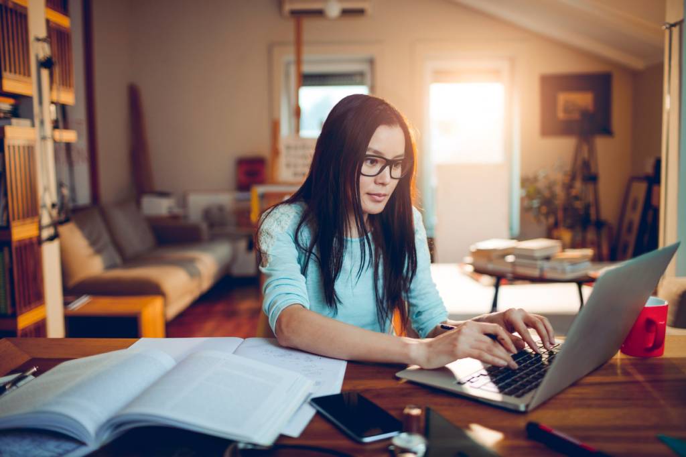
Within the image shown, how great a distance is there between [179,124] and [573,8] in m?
3.81

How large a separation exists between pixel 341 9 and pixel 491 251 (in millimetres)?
3708

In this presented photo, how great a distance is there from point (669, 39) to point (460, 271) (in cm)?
140

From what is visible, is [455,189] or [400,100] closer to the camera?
[455,189]

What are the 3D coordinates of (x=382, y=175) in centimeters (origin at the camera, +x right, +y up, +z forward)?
(9, 12, 125)

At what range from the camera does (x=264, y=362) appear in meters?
0.96

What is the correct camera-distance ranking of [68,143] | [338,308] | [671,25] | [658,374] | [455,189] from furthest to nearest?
[68,143] → [455,189] → [671,25] → [338,308] → [658,374]

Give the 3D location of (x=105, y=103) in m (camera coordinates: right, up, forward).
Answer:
(-2.17, 1.14, 5.09)

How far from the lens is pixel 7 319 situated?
7.48 feet

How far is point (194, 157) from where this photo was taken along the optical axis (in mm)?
5785

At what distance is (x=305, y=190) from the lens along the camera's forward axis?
136 centimetres

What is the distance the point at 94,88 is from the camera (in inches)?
190

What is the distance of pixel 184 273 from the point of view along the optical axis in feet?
12.5

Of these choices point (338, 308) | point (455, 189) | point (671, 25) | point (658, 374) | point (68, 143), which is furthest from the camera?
point (68, 143)

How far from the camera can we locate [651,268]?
32.6 inches

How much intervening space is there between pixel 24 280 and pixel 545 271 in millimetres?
2159

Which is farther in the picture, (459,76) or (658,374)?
(459,76)

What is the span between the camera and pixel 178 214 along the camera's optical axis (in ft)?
17.5

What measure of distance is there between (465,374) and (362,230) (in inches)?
21.0

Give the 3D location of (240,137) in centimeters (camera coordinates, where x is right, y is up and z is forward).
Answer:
(-105, 94, 571)

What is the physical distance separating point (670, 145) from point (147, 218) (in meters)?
4.26

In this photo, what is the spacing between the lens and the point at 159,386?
0.75 metres
